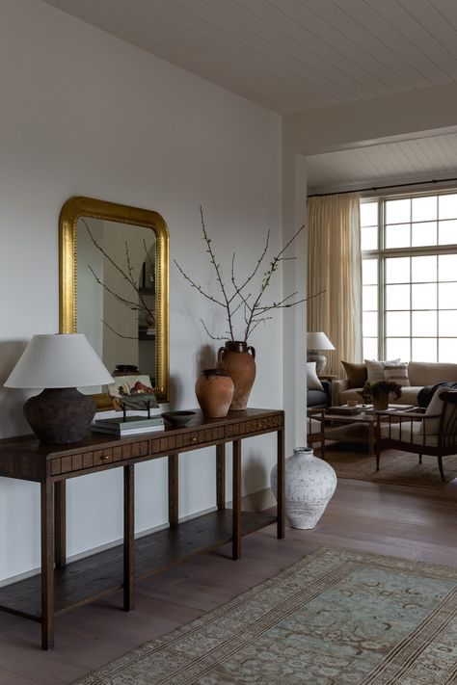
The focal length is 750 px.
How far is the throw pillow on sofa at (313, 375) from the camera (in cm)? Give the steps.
Endpoints: (313, 361), (315, 390)
Actual span ~ 38.8 cm
Span in pixels = sqrt((315 - 313)**2 + (390 - 361)**2) = 29 px
Distance = focal length * actual span / span in pixels = 750 * 38.8 / 29 = 1003.4 cm
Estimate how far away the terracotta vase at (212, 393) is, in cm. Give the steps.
Endpoints: (214, 368), (214, 418)
Actual span ~ 29.7 cm
Span in pixels = 418 - 368 = 50 px
Distance = focal length * actual span / span in pixels = 750 * 29.7 / 50 = 445.5 cm
